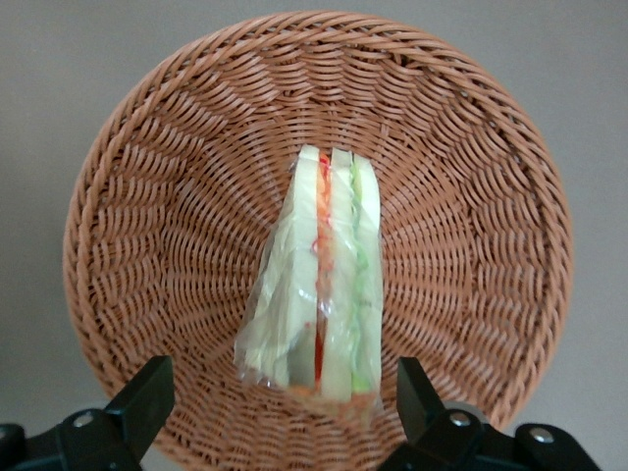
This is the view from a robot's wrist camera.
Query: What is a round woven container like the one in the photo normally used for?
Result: Holding or carrying things
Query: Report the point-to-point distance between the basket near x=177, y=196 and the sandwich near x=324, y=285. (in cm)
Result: They're about 14 cm apart.
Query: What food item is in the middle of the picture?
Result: Sandwich
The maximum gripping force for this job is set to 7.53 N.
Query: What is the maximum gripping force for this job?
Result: 7.53 N
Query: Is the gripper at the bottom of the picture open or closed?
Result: The gripper is open.
